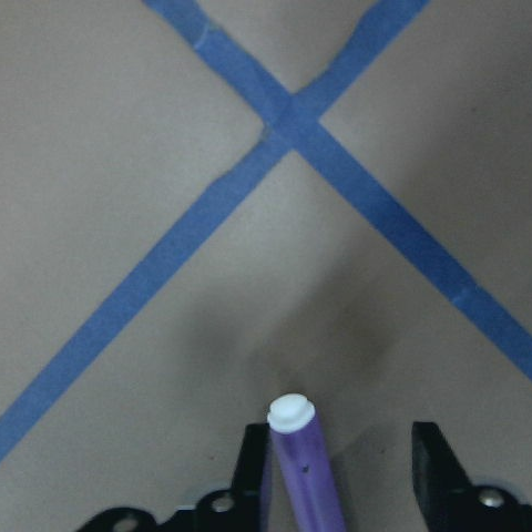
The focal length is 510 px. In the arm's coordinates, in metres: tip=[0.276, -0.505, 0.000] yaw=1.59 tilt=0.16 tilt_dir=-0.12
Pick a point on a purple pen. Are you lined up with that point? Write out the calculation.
Purple pen: at (296, 437)
Going straight down, the gripper lands at: (339, 433)
Offset right in the image ≈ -0.014 m
Offset up in the image ≈ 0.007 m
Image right, in the arm's axes = (cos(yaw), sin(yaw)) = (cos(1.59), sin(1.59)) = (-0.019, 1.000)
Image up, in the arm's axes = (-sin(yaw), cos(yaw)) = (-1.000, -0.019)
Move = offset right × image right + offset up × image up = -0.014 × (-0.019, 1.000) + 0.007 × (-1.000, -0.019) = (-0.007, -0.014) m
Target = tip + move = (0.276, -0.505) + (-0.007, -0.014) = (0.269, -0.519) m
Length of the move = √((-0.007)² + (-0.014)²) = 0.016 m
Lined up (within 0.02 m)? 0.016 < 0.02, so yes
